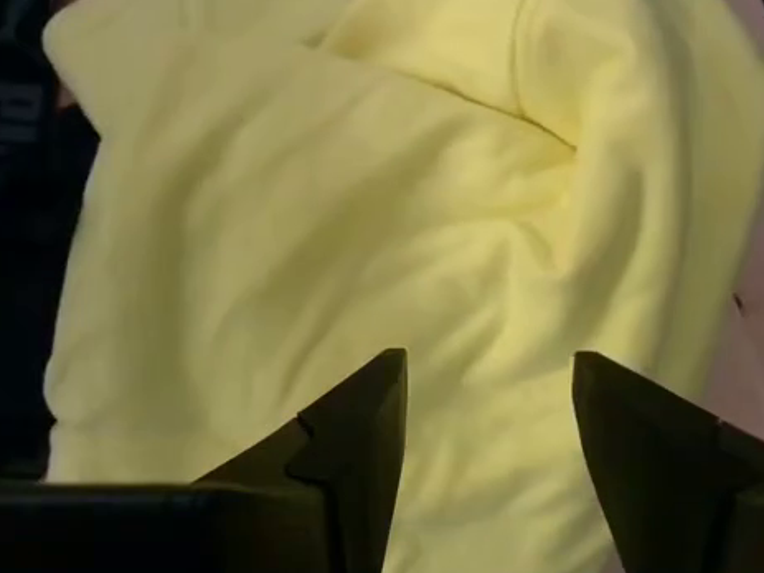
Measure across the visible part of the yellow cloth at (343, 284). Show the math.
Real span ≈ 20.4 cm
Edge pixels: (66, 284), (731, 284)
Apparent span = 731 - 66 = 665 px
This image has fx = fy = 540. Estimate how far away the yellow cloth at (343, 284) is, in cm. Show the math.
Depth = focal length × real span / apparent span = 540 × 20.4 / 665 = 16.6 cm
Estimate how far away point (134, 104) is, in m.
0.17
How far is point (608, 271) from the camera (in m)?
0.15
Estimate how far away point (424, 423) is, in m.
0.18
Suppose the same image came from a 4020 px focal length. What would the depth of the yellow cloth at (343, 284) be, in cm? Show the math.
Depth = focal length × real span / apparent span = 4020 × 20.4 / 665 = 123.3 cm
